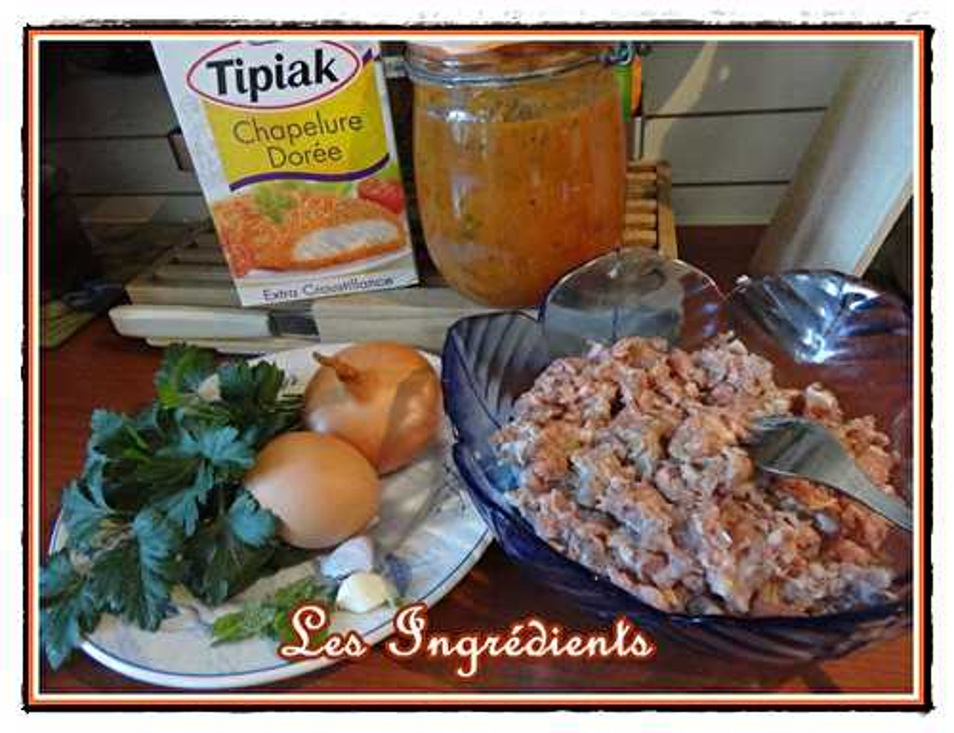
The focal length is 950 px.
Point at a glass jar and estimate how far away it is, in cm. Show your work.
Position in the image: (518, 165)
Opposite edges: (514, 306), (519, 44)
Apparent size = √((519 − 514)² + (306 − 44)²) = 262 px
True size ≈ 13.4 cm
Depth = focal length × true size ÷ apparent size = 950 × 13.4 ÷ 262 = 48.6 cm
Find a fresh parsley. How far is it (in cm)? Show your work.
Position in the image: (166, 502)
Opposite edges: (52, 663), (266, 365)
Apparent size = √((266 − 52)² + (663 − 365)²) = 367 px
True size ≈ 17.4 cm
Depth = focal length × true size ÷ apparent size = 950 × 17.4 ÷ 367 = 45.0 cm
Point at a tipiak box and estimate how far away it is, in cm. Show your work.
Position in the image: (294, 163)
Opposite edges: (228, 41), (363, 289)
Apparent size = √((363 − 228)² + (289 − 41)²) = 282 px
True size ≈ 15.5 cm
Depth = focal length × true size ÷ apparent size = 950 × 15.5 ÷ 282 = 52.2 cm
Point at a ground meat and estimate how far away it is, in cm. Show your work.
Position in the image: (693, 483)
Opposite edges: (514, 411), (891, 575)
Apparent size = √((891 − 514)² + (575 − 411)²) = 411 px
True size ≈ 17.6 cm
Depth = focal length × true size ÷ apparent size = 950 × 17.6 ÷ 411 = 40.7 cm
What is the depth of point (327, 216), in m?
0.542
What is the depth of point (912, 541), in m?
0.393
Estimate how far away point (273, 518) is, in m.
0.434
